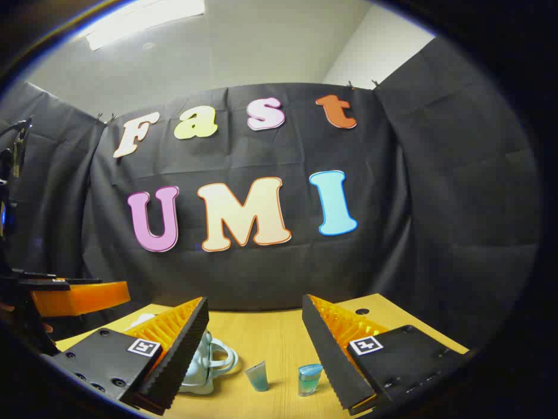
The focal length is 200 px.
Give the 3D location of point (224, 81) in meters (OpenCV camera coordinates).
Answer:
(-0.503, -1.497, 1.457)

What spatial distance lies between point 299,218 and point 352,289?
434 mm

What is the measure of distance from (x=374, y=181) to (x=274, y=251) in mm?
582

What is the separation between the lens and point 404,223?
2.564 ft

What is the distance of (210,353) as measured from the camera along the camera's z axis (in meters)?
0.35

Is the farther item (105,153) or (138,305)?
(105,153)

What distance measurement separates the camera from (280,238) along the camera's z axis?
29.37 inches

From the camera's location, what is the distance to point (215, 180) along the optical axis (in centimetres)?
78.1

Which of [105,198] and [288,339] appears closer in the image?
[288,339]

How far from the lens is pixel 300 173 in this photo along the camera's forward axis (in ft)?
2.69

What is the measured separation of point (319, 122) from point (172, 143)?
768 mm

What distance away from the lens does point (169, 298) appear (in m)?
0.67

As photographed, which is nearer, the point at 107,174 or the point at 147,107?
the point at 107,174

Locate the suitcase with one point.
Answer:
(206, 362)

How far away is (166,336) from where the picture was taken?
68 mm

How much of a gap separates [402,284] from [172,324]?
1005 millimetres

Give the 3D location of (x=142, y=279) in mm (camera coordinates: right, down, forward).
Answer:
(-634, 375, 665)

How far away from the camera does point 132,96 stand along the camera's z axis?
4.344 ft
